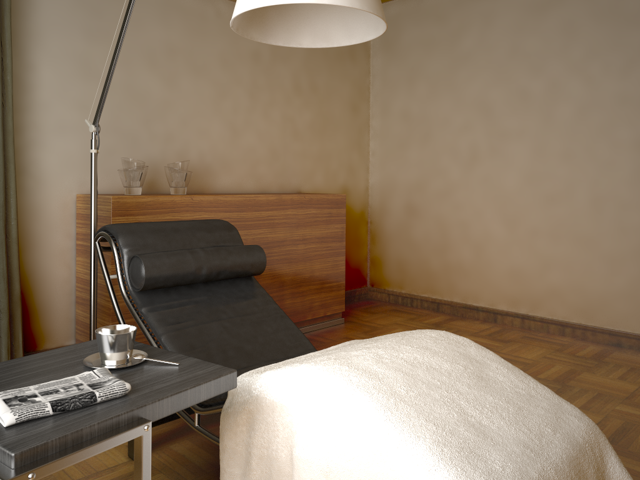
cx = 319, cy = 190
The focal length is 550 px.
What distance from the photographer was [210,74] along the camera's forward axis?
11.6 feet

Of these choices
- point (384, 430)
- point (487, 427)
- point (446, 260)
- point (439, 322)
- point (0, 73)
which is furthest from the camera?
point (446, 260)

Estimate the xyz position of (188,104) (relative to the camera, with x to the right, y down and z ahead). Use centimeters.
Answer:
(-82, -53, 342)

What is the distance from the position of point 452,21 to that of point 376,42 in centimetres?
72

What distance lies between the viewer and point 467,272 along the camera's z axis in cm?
405

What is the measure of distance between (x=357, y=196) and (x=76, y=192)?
7.52 feet

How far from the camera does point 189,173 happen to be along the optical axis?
304 centimetres

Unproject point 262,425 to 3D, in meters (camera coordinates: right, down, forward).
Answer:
(-0.15, 0.60, 1.42)

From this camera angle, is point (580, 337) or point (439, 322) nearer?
point (580, 337)

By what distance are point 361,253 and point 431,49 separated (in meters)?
1.73

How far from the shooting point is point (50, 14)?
284 cm

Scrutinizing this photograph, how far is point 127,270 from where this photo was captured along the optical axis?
2030mm

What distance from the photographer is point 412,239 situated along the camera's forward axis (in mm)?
4383

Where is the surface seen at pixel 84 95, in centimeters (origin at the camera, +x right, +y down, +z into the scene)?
(-126, -51, 297)

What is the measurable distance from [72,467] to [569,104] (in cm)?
331

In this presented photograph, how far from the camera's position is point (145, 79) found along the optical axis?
322cm

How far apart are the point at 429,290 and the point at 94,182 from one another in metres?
2.79

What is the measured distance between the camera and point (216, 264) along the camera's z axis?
2137 mm

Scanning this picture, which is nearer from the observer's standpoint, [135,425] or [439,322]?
[135,425]

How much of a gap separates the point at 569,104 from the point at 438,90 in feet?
3.26

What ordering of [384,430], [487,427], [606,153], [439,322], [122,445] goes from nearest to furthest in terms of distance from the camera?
[384,430] → [487,427] → [122,445] → [606,153] → [439,322]

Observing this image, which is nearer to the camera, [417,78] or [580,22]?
[580,22]

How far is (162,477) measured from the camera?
1.80 m
